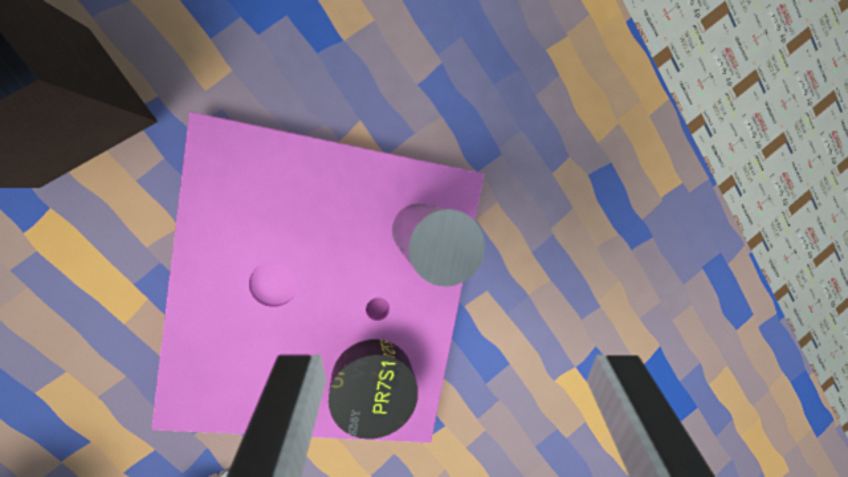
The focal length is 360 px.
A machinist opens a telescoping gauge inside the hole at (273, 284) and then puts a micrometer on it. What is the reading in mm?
23 mm

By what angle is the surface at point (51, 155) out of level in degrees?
90°

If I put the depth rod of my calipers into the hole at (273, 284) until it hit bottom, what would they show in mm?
3 mm

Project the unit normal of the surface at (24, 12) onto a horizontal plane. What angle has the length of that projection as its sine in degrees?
90°

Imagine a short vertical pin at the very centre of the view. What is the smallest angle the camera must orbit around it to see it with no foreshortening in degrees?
77°

